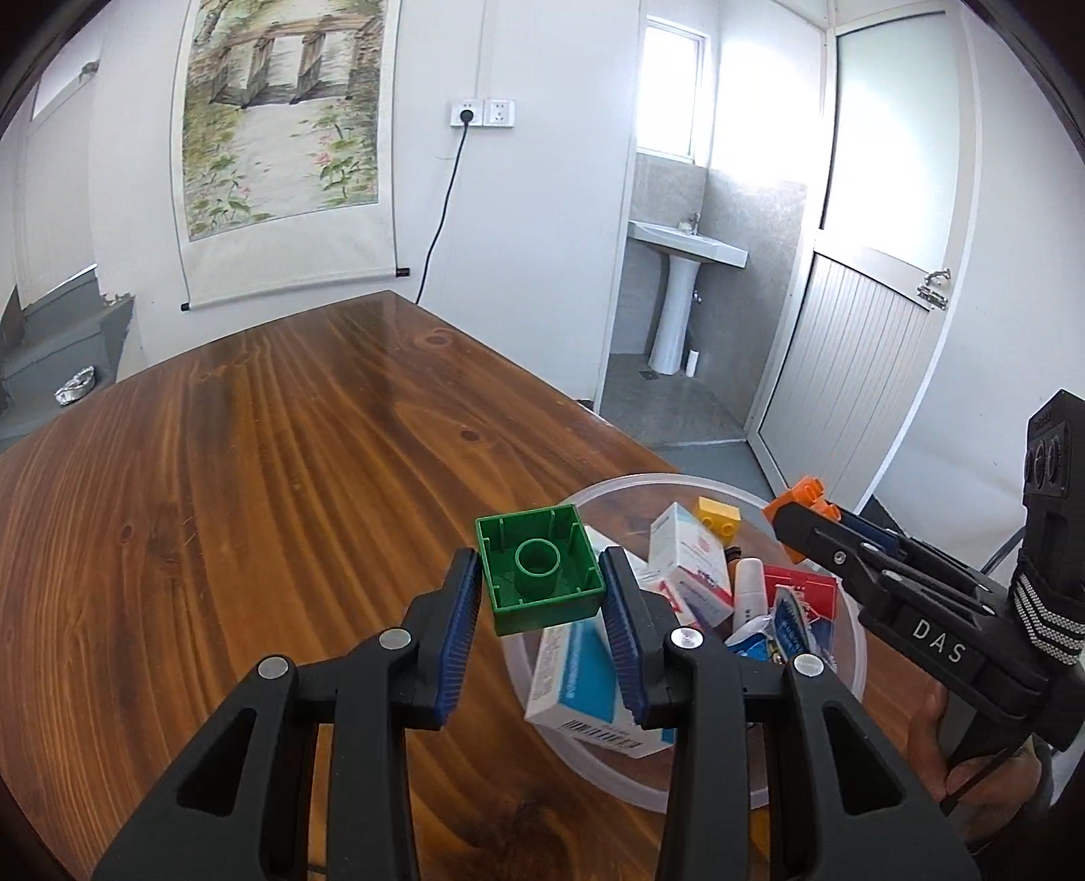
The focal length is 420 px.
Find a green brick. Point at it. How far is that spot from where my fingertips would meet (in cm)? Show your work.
Where the fingertips would meet: pixel (534, 561), depth ≈ 13.1 cm
Green brick: pixel (533, 555), depth ≈ 10.4 cm
Ahead = object depth - fingertip depth = 10.4 - 13.1 = -2.7 cm
Right of the fingertips ≈ 0.0 cm
Down from the fingertips ≈ -0.9 cm
Straight-line distance = √(ahead² + right² + down²) = √((-2.7)² + 0.0² + (-0.9)²) = 2.8 cm
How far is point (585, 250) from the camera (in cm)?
113.5
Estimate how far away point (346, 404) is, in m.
0.399
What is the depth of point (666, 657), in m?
0.068
